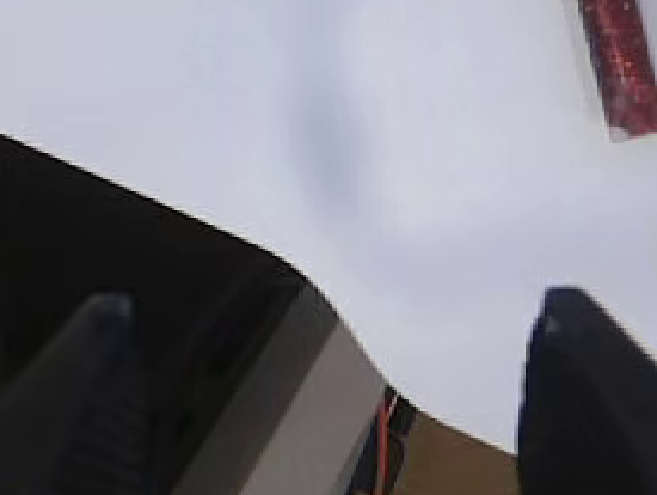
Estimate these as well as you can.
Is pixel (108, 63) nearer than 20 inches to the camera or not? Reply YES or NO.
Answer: YES
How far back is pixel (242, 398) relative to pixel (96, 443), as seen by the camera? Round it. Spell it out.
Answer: Twenty-seven inches
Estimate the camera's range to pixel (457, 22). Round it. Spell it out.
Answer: Twelve inches
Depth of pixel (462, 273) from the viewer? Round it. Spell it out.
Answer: Twelve inches
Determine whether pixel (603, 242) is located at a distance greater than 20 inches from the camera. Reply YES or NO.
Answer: NO
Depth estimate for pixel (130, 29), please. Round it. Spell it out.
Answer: Twelve inches
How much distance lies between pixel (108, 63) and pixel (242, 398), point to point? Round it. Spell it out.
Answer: Twenty inches
